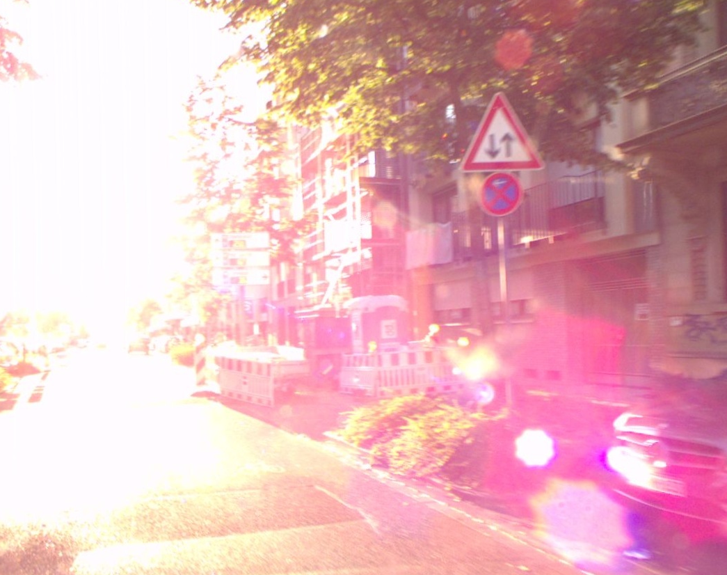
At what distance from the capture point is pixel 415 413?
7.66 metres

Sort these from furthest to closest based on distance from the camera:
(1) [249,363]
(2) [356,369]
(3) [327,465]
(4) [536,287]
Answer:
1. (4) [536,287]
2. (2) [356,369]
3. (1) [249,363]
4. (3) [327,465]

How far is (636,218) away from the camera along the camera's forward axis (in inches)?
544

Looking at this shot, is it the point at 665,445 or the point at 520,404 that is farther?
the point at 520,404

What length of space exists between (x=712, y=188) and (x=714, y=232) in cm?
75

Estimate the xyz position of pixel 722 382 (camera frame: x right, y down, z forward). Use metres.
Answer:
(2.89, 0.77, 5.70)

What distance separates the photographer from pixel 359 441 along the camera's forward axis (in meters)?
8.62

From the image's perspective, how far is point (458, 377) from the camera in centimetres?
1514

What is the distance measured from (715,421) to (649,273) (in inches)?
376

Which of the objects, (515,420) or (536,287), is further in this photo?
(536,287)

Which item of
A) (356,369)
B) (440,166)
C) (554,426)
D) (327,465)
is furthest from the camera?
(356,369)

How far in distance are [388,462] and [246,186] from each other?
1654cm

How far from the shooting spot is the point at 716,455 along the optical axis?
4482 mm

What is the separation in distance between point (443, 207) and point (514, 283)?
5.31 metres

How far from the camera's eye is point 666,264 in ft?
43.7

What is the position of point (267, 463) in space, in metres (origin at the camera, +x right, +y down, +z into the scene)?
(-1.17, 2.08, 7.89)

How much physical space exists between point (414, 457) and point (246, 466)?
79.6 inches

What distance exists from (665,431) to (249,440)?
6184mm

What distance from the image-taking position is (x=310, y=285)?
1359 inches

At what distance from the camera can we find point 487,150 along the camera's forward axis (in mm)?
6662

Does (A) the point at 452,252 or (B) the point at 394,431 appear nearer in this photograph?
(B) the point at 394,431

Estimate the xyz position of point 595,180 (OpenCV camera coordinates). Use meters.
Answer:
(5.00, -2.27, 15.37)

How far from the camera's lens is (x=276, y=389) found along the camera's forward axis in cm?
1430
